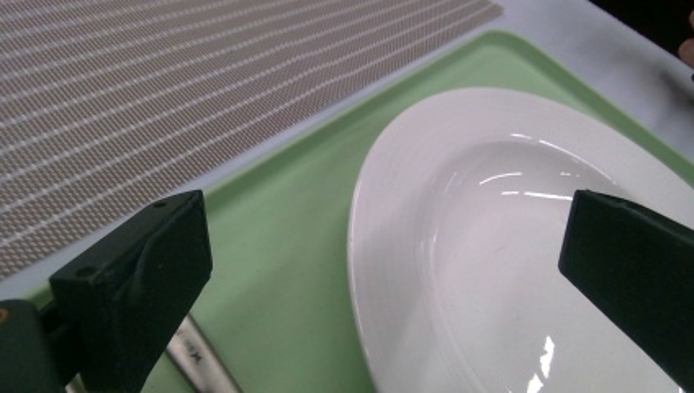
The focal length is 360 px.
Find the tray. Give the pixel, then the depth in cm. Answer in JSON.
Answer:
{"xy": [301, 246], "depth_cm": 14.9}

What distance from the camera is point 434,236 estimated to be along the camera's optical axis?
0.16 m

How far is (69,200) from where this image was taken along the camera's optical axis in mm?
135

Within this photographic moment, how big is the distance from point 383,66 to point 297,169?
11.1 cm

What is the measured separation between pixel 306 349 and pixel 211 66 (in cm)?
15.3

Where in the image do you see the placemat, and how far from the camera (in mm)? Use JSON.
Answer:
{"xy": [166, 90], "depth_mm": 175}

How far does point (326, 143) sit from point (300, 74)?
0.06 metres

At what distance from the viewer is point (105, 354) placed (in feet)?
0.18

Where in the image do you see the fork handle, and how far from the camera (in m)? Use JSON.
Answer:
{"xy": [202, 362], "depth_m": 0.117}

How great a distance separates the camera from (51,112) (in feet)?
0.50

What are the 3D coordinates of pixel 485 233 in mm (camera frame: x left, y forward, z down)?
(-71, 179, 19)

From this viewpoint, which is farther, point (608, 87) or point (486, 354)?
point (608, 87)

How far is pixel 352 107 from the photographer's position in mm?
187

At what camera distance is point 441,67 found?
0.787 feet

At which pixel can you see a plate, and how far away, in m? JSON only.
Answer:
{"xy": [526, 246], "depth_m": 0.183}

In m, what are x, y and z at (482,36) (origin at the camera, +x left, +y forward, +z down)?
(-0.105, 0.271, -0.122)

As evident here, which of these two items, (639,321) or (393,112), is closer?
(639,321)

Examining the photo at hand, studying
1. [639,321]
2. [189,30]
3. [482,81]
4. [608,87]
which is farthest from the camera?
[608,87]

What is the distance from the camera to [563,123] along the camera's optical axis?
199 mm

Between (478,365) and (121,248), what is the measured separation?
0.451 feet

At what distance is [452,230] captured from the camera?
169mm
